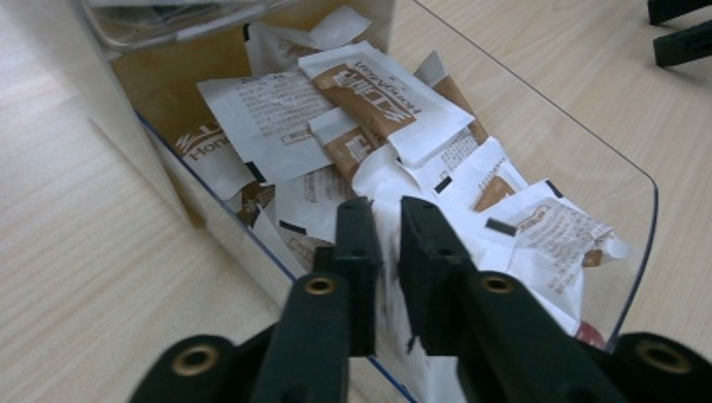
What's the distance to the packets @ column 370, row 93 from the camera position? Looks like 151 mm.
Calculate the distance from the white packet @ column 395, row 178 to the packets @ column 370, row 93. It's about 39 mm.
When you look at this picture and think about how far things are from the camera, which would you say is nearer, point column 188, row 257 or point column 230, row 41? That's point column 230, row 41.
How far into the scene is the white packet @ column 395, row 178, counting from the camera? Estimated at 139 mm.
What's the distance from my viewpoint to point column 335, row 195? That's 143 mm.
